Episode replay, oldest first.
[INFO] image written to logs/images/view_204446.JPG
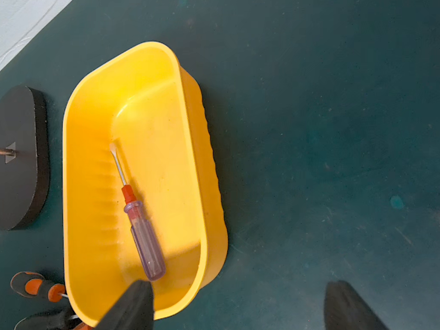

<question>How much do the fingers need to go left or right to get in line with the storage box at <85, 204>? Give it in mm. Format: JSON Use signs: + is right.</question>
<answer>{"right_mm": -163}</answer>
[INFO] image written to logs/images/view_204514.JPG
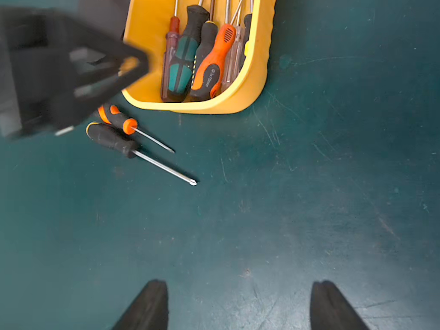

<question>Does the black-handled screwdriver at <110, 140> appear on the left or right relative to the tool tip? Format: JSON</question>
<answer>{"value": "left"}</answer>
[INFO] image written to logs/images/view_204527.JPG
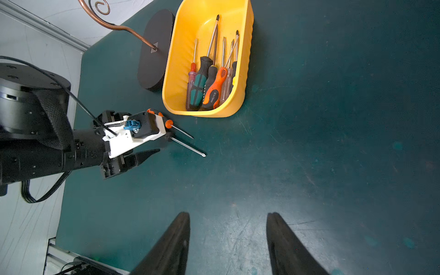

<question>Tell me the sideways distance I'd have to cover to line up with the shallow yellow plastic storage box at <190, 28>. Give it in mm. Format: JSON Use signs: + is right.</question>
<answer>{"right_mm": -75}</answer>
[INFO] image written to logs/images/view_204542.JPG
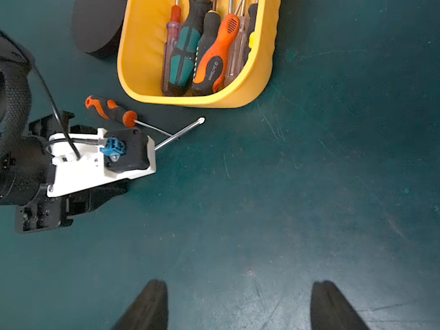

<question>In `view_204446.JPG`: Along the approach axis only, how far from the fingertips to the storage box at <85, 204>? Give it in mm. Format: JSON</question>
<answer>{"value_mm": 197}</answer>
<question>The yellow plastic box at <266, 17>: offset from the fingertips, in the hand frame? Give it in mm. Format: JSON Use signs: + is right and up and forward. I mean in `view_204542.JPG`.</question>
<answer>{"right_mm": 35, "up_mm": 62, "forward_mm": 220}</answer>
